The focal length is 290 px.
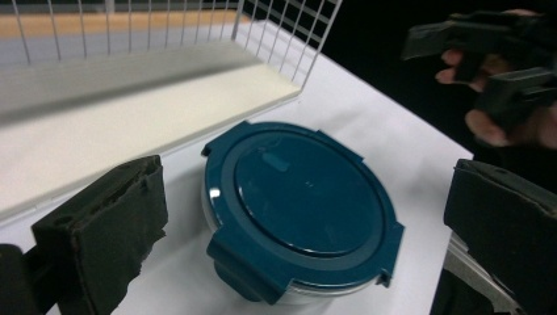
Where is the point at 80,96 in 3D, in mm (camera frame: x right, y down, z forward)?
(-189, -59, 270)

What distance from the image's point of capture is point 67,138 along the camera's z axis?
0.233m

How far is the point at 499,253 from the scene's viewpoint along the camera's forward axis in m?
0.069

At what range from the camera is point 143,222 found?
77 mm

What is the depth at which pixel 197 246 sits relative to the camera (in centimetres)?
22.1

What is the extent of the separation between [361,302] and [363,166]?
0.368 ft

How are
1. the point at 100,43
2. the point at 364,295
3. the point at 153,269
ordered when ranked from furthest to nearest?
the point at 100,43, the point at 364,295, the point at 153,269

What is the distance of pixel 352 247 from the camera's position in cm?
18.2

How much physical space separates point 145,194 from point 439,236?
33.6 cm

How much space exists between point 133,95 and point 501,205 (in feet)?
1.041

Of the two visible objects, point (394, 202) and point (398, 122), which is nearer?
point (394, 202)

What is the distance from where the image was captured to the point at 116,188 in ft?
0.223

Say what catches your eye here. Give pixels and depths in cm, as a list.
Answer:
- lid (296, 190): 19.9 cm

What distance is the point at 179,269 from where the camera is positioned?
8.03 inches

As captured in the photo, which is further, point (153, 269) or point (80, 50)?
point (80, 50)

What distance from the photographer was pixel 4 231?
0.185 meters

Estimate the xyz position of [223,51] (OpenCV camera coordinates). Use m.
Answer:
(-0.083, -0.162, 0.433)

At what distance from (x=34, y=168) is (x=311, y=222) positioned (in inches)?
8.00
